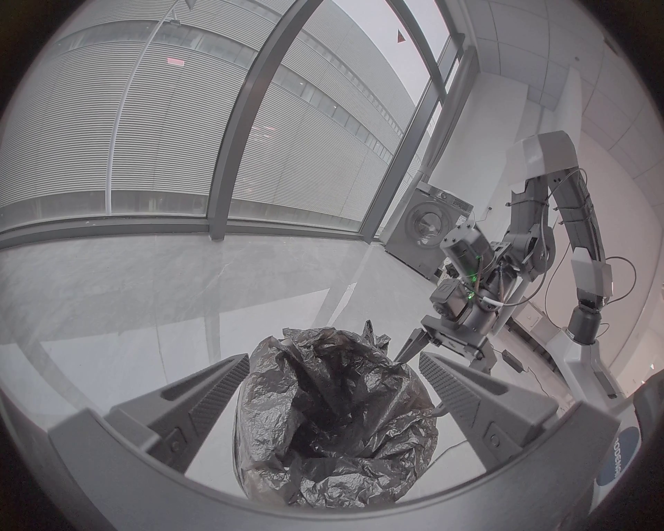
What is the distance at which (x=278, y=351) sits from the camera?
0.192 meters

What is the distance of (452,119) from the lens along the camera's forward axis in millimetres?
1339

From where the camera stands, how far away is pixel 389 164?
154.8cm

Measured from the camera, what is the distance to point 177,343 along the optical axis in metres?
0.322

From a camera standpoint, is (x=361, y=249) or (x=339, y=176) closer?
(x=339, y=176)

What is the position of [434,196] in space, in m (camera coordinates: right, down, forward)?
(0.980, -0.665, 1.491)

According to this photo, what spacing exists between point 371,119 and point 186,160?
48.83 inches

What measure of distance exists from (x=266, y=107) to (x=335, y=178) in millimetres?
697

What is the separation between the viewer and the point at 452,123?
137.1cm

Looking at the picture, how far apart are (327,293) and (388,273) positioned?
70.2cm

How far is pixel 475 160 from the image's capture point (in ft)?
4.693

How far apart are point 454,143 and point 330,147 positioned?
5.096 ft

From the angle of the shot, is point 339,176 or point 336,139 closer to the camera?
point 336,139

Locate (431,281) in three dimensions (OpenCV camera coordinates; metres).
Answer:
(0.971, 0.151, 1.610)

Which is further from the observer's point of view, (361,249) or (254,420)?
(361,249)

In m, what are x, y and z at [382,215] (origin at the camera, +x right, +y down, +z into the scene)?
(0.517, -0.516, 1.740)

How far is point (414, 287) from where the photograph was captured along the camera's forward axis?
1293 mm

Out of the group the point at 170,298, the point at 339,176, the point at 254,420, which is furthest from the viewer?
the point at 339,176

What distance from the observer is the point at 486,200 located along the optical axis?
1.493 metres

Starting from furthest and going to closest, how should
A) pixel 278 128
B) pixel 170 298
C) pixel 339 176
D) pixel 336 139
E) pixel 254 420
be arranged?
pixel 339 176 > pixel 336 139 > pixel 278 128 > pixel 170 298 > pixel 254 420

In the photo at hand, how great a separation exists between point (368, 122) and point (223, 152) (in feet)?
3.403

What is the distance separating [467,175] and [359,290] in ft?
6.001

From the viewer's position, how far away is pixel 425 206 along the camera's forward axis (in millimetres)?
1564
